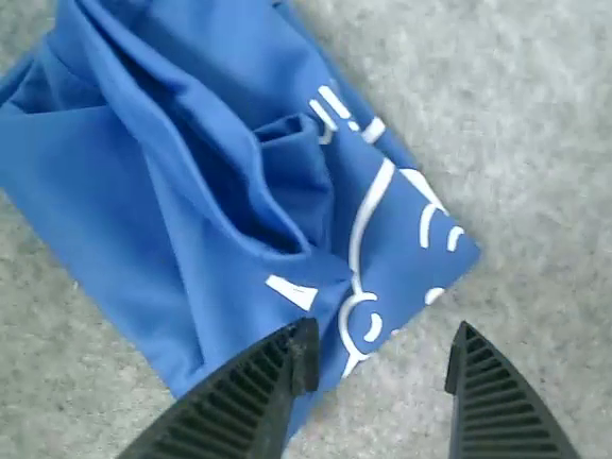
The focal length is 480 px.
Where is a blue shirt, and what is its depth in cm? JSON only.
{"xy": [203, 181], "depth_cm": 15.6}
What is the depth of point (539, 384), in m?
0.223
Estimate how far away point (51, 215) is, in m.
0.165
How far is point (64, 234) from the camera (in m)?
0.169
